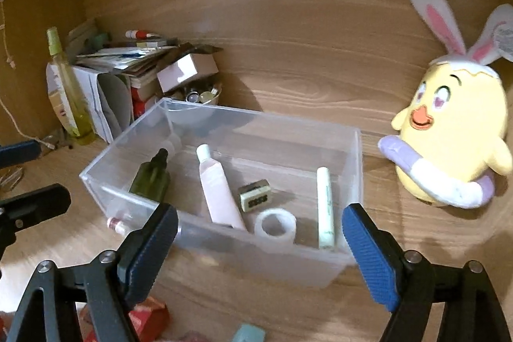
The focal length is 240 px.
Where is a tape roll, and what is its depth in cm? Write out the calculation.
Location: (274, 222)
Endpoints: (255, 220), (296, 228)
Span in pixels = √((296 - 255)² + (228 - 220)²) = 42 px
Actual span ≈ 3.9 cm
Distance = focal length · actual span / span in pixels = 240 · 3.9 / 42 = 22.3 cm
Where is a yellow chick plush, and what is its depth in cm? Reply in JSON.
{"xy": [451, 128], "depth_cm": 18.6}
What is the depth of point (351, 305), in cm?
17.1
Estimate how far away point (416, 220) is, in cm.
23.5
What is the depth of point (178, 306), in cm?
17.4
